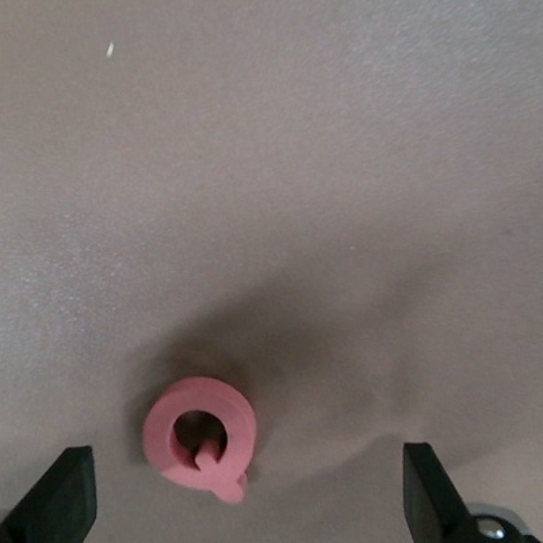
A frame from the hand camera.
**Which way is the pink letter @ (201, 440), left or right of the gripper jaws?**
left

